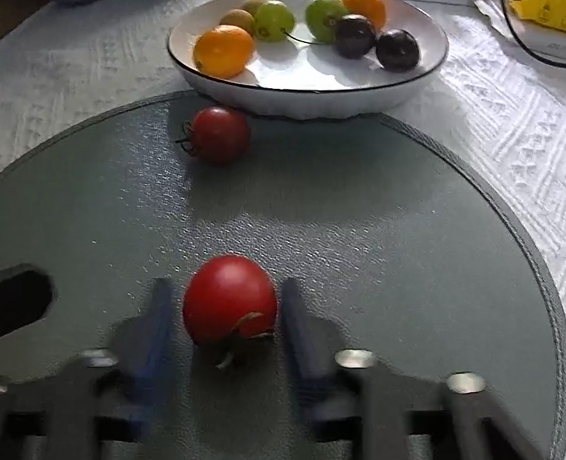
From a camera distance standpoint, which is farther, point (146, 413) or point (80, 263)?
point (80, 263)

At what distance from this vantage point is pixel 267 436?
0.350 ft

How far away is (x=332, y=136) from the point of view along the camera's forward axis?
0.184 m

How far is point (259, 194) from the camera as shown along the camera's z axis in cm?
16.4

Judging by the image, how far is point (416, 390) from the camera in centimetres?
7.6

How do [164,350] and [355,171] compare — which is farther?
[355,171]

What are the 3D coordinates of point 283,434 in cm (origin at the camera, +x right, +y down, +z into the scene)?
(0.2, 6.6, 10.7)

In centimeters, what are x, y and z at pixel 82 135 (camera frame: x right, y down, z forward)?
(-12.0, -5.6, 19.5)

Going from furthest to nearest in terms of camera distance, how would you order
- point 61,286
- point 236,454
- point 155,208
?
1. point 155,208
2. point 61,286
3. point 236,454

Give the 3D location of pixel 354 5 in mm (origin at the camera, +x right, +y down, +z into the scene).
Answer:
(55, -152, 221)

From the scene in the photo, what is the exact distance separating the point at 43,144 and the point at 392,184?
203mm

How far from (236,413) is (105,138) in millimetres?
165

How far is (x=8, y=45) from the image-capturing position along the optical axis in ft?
0.981

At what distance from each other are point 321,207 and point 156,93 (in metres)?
0.138

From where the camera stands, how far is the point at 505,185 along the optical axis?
6.42 inches

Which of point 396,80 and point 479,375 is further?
point 396,80

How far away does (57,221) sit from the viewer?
158 mm

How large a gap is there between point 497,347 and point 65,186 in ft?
0.699

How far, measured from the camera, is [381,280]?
13.8 centimetres

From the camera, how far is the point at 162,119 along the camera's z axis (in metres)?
0.199

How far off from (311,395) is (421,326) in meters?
0.066

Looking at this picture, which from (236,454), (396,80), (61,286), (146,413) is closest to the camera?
(146,413)

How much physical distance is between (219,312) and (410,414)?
0.197ft
